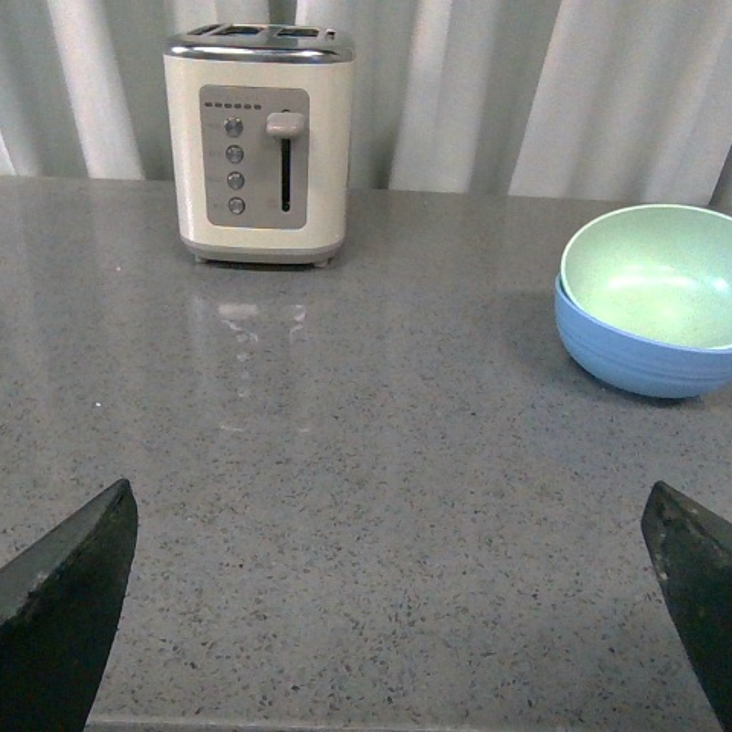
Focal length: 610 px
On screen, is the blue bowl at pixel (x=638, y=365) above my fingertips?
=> yes
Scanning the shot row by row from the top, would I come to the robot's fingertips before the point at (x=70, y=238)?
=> no
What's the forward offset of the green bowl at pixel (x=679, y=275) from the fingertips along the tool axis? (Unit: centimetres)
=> 33.3cm
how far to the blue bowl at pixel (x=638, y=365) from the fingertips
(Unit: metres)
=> 0.311m
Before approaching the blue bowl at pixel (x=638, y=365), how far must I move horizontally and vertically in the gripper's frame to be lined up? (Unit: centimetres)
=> right by 17.5cm, then down by 10.5cm
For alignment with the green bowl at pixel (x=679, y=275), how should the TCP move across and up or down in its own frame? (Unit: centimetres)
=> right by 24.4cm, then down by 8.5cm
